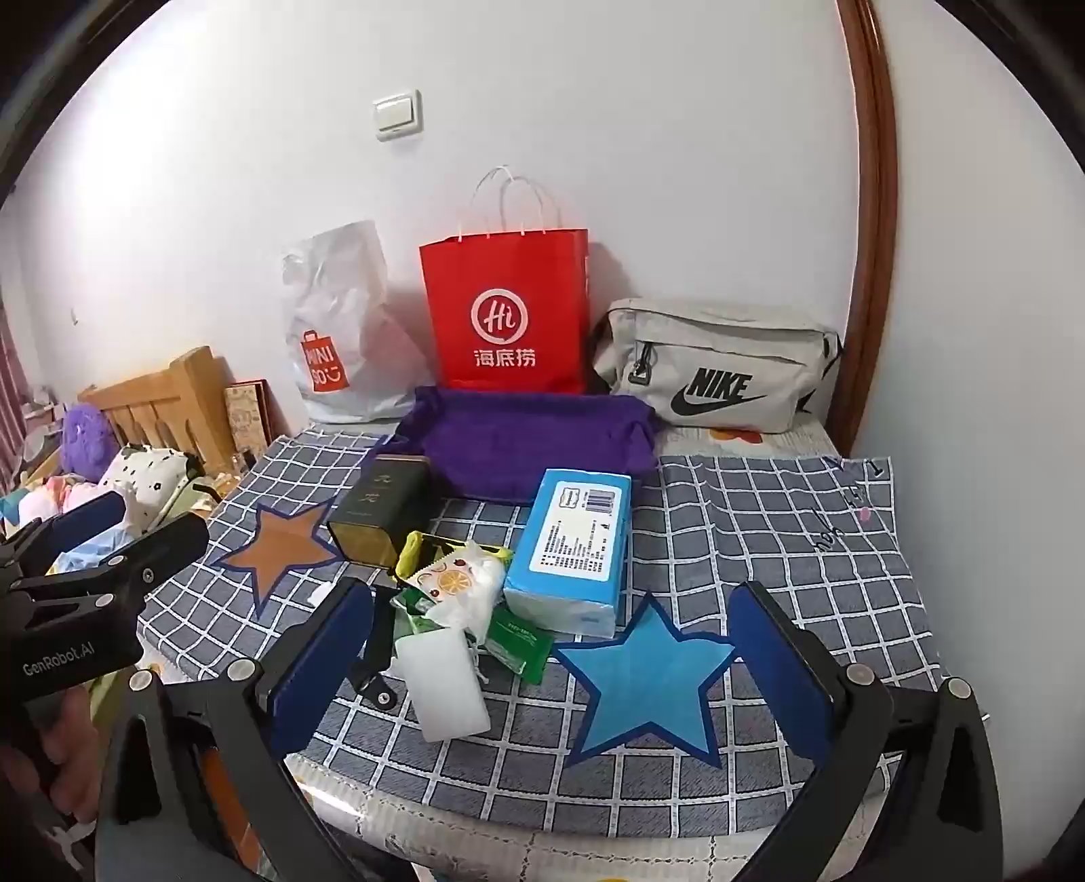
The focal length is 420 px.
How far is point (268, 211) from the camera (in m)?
0.603
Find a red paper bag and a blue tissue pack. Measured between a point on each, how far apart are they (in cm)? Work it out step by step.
Red paper bag: at (506, 298), depth ≈ 55.7 cm
Blue tissue pack: at (567, 574), depth ≈ 32.2 cm
Offset across the image ≈ 32.8 cm
Depth offset = 55.7 − 32.2 = 23.5 cm
Total distance = √(offset across the image² + depth offset²) = √(32.8² + 23.5²) = 40.3 cm
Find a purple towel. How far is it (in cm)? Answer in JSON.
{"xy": [491, 445], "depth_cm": 57.3}
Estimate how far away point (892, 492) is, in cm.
45.2
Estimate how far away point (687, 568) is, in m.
0.382
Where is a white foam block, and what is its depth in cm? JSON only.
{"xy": [435, 663], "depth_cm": 26.1}
